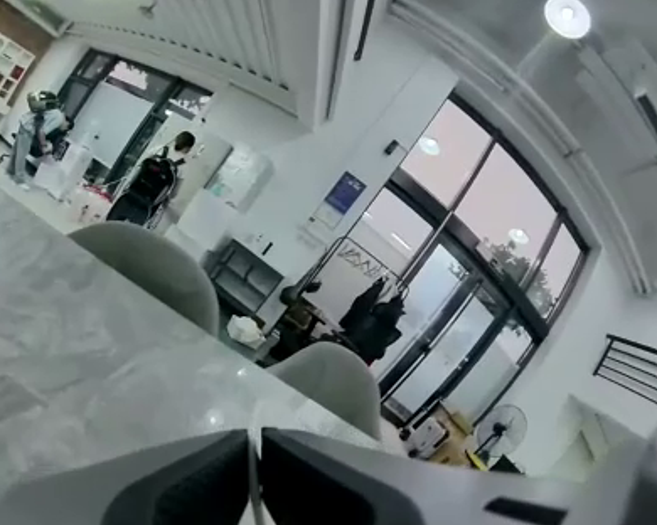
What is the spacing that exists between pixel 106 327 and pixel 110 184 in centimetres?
401.3

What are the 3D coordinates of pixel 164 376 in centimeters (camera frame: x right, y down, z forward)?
(-14.4, 10.1, 18.0)

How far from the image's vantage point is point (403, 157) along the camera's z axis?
322.3cm

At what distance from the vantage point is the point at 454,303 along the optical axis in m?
3.554

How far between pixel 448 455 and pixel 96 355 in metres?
3.743

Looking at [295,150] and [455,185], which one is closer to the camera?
[295,150]

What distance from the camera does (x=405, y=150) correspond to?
321.2 centimetres

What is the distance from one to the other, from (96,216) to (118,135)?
142.1 centimetres

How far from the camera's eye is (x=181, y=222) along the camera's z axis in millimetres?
2318

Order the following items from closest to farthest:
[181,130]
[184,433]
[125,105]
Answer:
[184,433], [181,130], [125,105]

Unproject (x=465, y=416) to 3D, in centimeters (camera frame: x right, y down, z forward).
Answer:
(229.9, 226.8, 354.1)

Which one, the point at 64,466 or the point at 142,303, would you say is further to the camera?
the point at 142,303

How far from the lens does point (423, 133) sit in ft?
11.443

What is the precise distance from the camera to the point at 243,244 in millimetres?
2665

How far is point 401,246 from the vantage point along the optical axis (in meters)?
3.472

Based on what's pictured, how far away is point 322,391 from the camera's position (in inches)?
26.90

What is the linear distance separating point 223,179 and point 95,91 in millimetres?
3249

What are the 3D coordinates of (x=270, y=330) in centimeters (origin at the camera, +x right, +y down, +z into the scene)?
(-66.3, 80.0, 285.9)

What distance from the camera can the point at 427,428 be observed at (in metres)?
2.792

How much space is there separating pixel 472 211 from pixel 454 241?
1.730 feet

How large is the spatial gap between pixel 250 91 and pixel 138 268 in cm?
351.6

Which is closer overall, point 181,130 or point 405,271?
point 181,130

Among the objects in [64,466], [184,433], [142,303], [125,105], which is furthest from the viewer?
[125,105]
